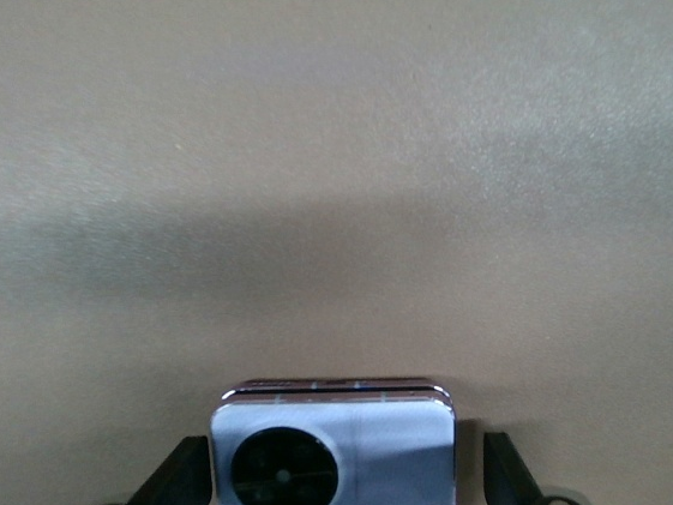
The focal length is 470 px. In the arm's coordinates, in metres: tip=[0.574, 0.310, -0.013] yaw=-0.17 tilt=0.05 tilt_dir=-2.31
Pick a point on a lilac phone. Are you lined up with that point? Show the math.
Lilac phone: at (334, 469)
Spot straight below the gripper: (347, 441)
Gap right in the image ≈ -0.002 m
Gap up in the image ≈ 0.006 m, after correcting for the viewing angle (in raw pixels, the point is below the landing spot)
Image right, in the arm's axes = (cos(yaw), sin(yaw)) = (cos(-0.17), sin(-0.17)) = (0.986, -0.169)
Image up, in the arm's axes = (-sin(yaw), cos(yaw)) = (0.169, 0.986)
Move = gap right · image right + gap up · image up = -0.002 · (0.986, -0.169) + 0.006 · (0.169, 0.986) = (-0.001, 0.006) m
Target = tip + move = (0.574, 0.310) + (-0.001, 0.006) = (0.573, 0.316) m
Length of the move = √((-0.001)² + 0.006²) = 0.006 m
Lined up (within 0.02 m)? 0.006 < 0.02, so yes
